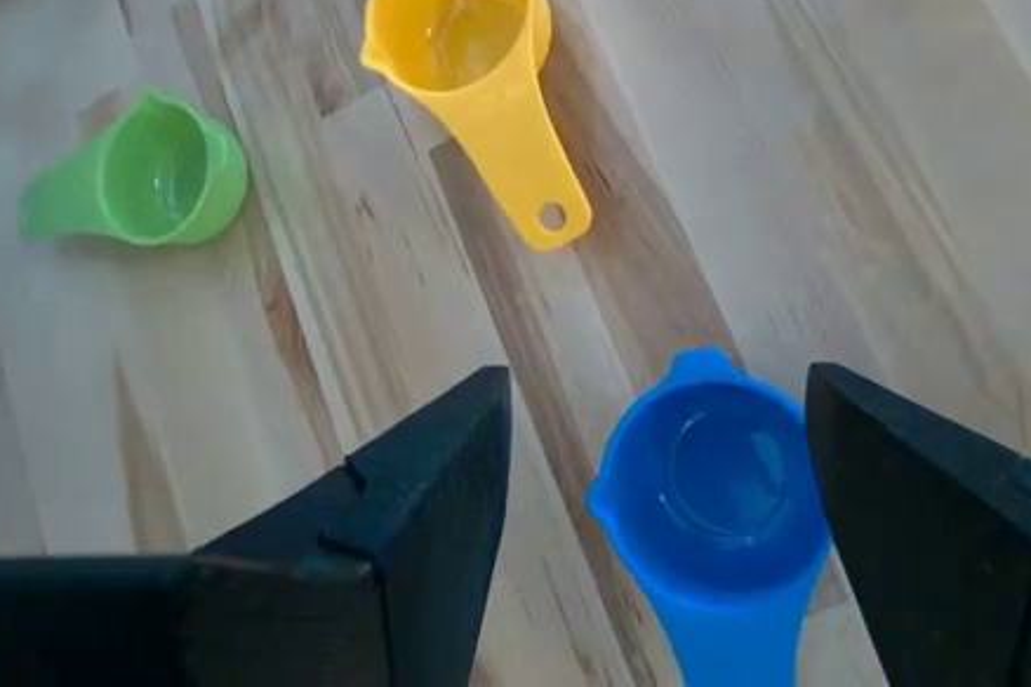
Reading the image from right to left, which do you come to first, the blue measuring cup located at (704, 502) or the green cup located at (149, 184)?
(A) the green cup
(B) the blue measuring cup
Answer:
(B) the blue measuring cup
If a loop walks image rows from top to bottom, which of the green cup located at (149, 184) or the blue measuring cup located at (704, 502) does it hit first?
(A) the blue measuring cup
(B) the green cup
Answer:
(B) the green cup
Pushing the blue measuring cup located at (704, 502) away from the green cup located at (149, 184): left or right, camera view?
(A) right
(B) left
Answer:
(A) right
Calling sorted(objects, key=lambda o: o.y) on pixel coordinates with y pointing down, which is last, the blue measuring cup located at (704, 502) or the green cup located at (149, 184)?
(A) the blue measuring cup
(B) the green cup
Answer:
(A) the blue measuring cup
